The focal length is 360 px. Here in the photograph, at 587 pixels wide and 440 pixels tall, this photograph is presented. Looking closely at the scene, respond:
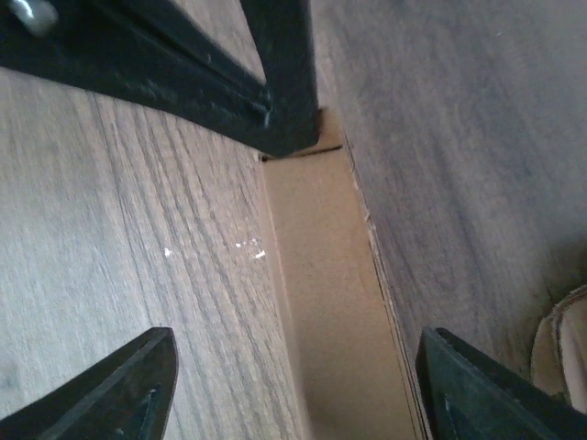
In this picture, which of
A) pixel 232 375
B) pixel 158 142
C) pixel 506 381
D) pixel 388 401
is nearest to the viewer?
pixel 506 381

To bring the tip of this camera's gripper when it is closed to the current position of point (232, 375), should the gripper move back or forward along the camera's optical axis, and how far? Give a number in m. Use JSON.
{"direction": "forward", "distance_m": 0.134}

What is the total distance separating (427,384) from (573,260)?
0.232m

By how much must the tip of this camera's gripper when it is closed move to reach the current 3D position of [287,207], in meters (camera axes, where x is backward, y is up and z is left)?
(-0.014, 0.038, 0.003)

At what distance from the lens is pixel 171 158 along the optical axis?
248 millimetres

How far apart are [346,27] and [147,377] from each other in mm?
275

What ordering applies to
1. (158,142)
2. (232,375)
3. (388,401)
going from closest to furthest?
(388,401) → (232,375) → (158,142)

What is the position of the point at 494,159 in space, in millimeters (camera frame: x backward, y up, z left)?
(-263, 45, -150)

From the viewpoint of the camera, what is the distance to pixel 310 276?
103 mm

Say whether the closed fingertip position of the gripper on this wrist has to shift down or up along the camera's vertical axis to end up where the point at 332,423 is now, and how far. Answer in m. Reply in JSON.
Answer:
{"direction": "down", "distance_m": 0.019}

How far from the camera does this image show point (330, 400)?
0.094 m

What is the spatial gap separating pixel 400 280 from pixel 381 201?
5.7 cm

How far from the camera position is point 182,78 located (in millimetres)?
79

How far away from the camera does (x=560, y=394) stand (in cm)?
23.5

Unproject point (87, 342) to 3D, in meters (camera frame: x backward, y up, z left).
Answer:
(-0.227, -0.078, 0.131)

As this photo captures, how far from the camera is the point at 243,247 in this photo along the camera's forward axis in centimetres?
24.2

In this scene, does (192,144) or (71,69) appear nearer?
(71,69)

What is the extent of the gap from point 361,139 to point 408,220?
6.7 centimetres

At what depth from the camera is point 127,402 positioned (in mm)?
73

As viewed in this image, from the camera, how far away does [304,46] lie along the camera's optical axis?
0.068m

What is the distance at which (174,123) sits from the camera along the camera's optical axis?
0.252 meters

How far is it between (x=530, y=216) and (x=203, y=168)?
238mm

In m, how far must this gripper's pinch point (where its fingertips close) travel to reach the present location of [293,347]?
0.007

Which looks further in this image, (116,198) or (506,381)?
(116,198)

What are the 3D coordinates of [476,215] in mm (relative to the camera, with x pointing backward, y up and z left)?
(-255, 3, -132)

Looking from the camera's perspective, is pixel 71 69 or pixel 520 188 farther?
pixel 520 188

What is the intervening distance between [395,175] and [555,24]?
0.613 feet
